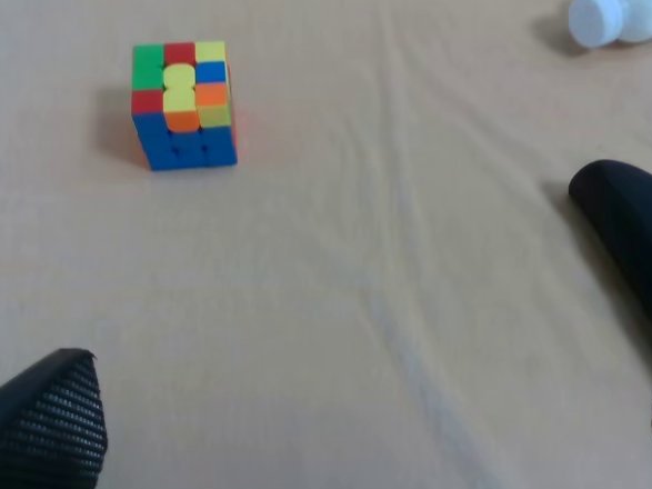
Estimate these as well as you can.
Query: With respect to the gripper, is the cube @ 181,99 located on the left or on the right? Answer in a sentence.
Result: It's left for the cube @ 181,99.
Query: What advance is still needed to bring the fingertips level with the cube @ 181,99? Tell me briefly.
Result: Around 0.30 m to go.
